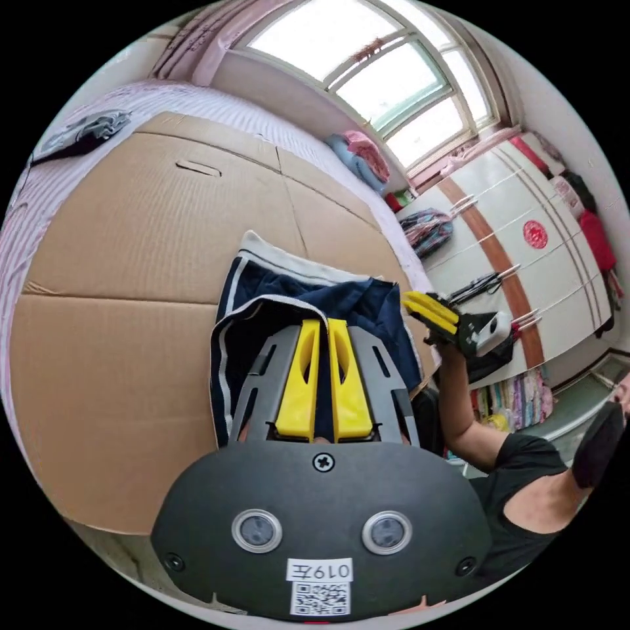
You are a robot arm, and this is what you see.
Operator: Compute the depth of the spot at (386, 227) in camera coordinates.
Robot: 1.93m, roughly.
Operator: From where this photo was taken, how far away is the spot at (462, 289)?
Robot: 2.86m, roughly.
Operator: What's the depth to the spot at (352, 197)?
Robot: Depth: 1.44m.
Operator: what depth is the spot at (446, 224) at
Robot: Its depth is about 2.96m.
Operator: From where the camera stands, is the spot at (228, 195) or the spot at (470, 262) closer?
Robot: The spot at (228, 195).
